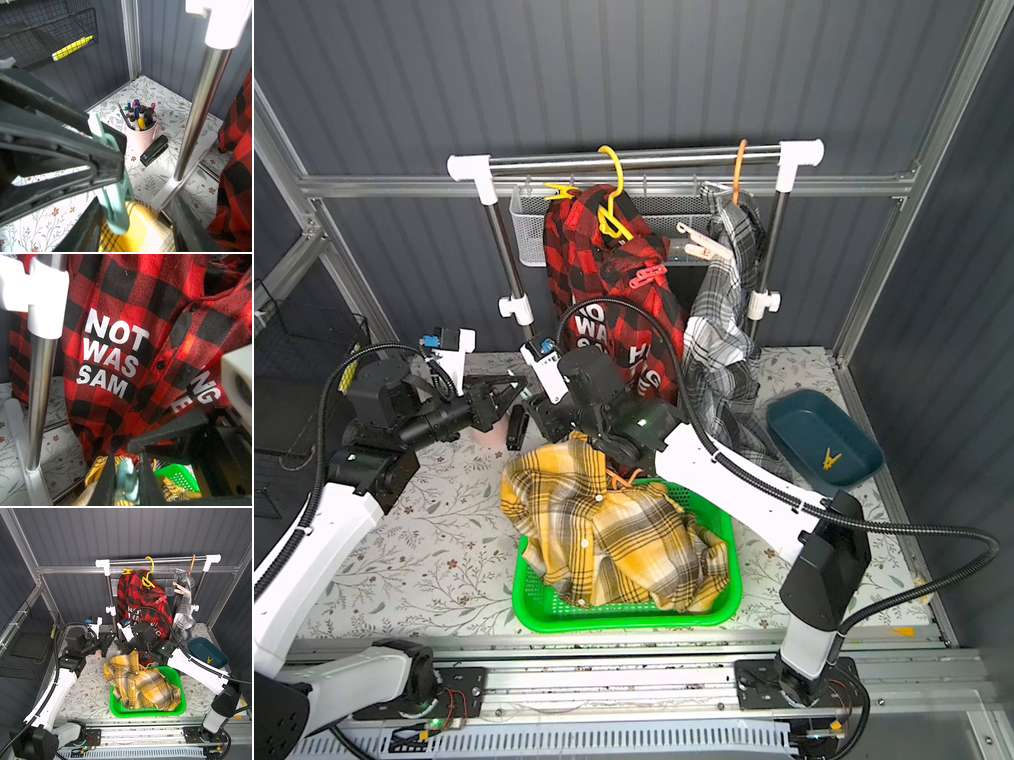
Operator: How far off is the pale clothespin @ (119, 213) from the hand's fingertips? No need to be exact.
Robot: 19 millimetres
